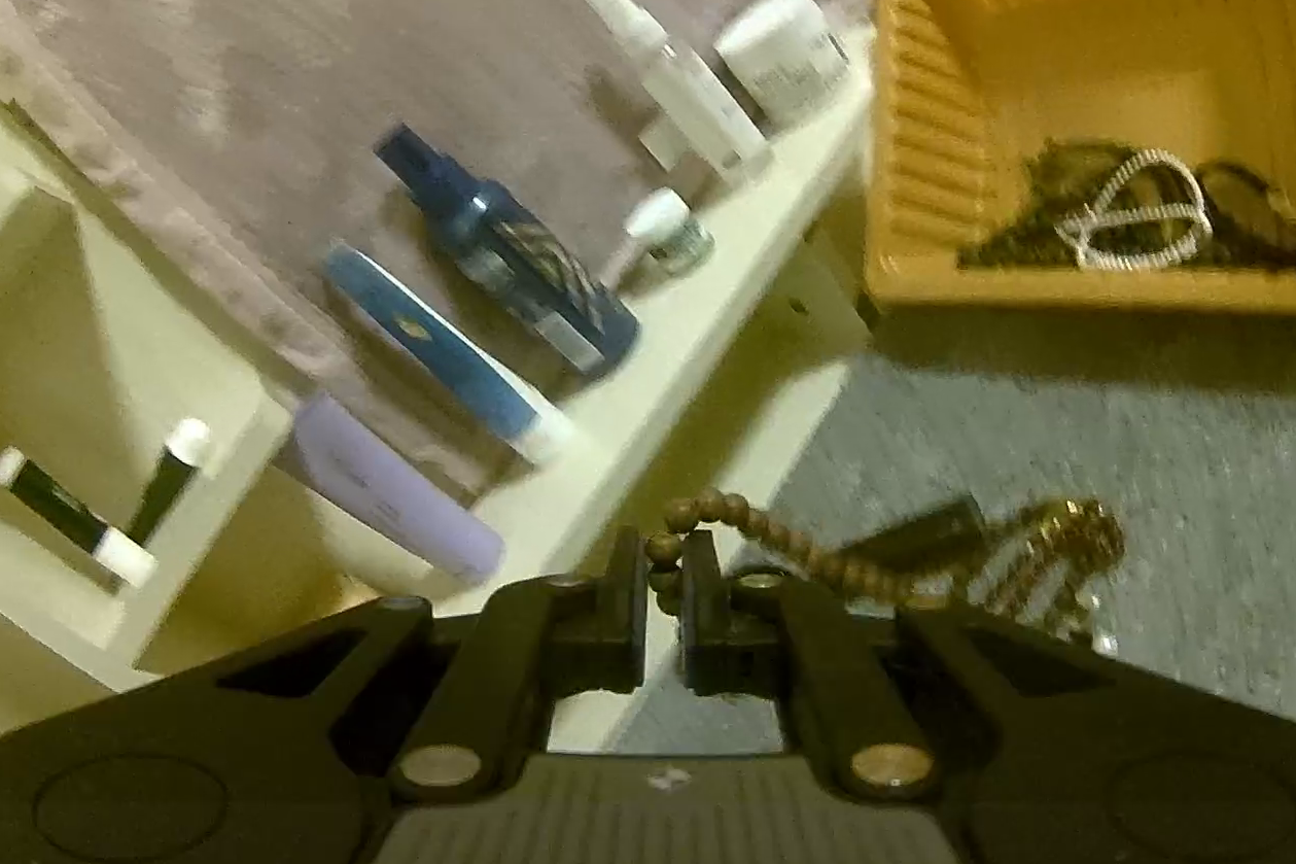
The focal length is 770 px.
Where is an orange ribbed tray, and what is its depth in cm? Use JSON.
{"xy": [1096, 6], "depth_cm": 33.2}
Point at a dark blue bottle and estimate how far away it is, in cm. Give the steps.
Location: (508, 252)
Edges: (472, 279), (534, 216)
Apparent span = sqrt((534 - 472)**2 + (279 - 216)**2) = 88 px
Real span ~ 3.9 cm
Distance = focal length * real span / apparent span = 770 * 3.9 / 88 = 34.1 cm
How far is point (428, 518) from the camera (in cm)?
30.4
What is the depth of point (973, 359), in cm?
34.9
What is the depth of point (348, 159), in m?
0.316
